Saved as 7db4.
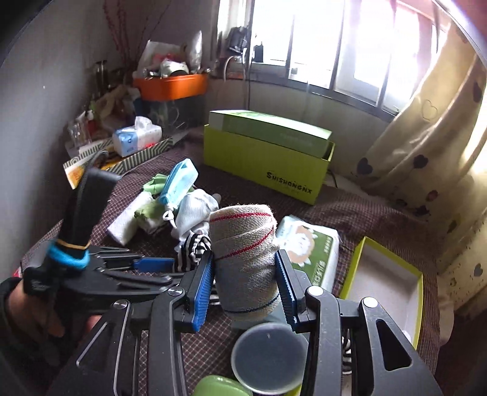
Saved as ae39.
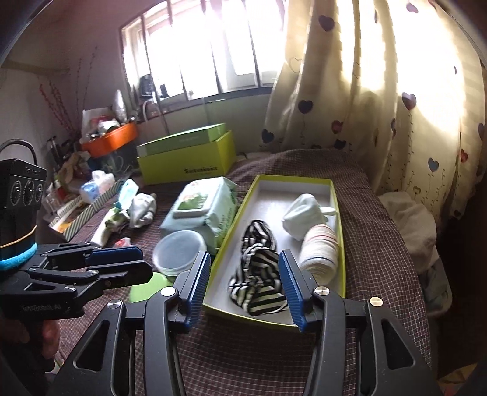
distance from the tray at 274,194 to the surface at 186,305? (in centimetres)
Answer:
32.0 cm
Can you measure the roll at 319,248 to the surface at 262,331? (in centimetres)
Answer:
11.2 cm
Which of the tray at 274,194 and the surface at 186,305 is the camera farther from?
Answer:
The tray at 274,194
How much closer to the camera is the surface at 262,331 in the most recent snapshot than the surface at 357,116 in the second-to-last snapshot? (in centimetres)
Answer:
21.5 cm
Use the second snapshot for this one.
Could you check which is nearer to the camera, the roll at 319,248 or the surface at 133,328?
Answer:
The surface at 133,328
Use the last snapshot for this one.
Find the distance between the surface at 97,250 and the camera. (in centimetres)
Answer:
13.6 cm
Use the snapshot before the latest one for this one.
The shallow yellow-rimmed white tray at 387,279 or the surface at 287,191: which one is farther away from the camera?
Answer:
The surface at 287,191
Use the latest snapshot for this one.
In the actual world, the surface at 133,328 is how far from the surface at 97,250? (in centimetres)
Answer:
11.8 cm
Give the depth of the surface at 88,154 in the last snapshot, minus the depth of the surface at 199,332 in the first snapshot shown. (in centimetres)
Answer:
42.9 cm
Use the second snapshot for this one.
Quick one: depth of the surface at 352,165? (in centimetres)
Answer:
43.2 cm
